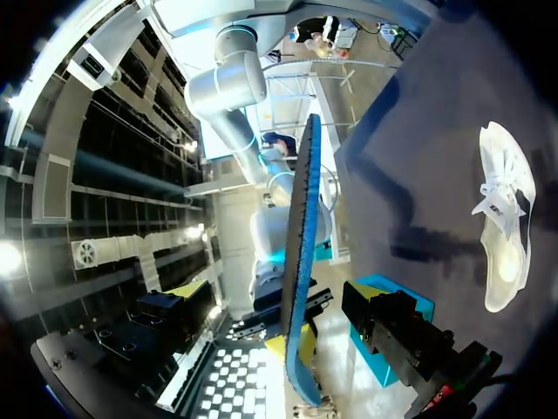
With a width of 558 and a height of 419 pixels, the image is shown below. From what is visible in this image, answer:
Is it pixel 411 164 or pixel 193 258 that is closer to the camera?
pixel 411 164

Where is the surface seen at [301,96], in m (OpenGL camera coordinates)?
(0.419, 2.074, -2.769)

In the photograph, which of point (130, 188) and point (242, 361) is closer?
point (130, 188)

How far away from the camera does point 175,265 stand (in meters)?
6.420

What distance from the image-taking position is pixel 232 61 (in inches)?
11.37

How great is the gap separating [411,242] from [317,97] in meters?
3.005

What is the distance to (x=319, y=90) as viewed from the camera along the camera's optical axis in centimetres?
262.1

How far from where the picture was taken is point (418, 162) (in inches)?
14.48

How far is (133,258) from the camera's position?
14.563ft

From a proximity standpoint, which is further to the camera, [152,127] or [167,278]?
[167,278]

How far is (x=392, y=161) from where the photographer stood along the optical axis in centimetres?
48.9

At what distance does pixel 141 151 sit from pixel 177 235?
368.9cm

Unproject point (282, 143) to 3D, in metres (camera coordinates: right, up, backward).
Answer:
(0.079, 1.230, -3.070)

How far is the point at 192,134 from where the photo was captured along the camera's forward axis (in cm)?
759.3

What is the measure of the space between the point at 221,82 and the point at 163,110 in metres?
7.888

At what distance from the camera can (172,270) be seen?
6.193 meters

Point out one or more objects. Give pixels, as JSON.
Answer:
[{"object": "shoe", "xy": [505, 226]}, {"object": "insole", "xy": [301, 262]}]

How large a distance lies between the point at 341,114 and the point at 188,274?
26.484ft
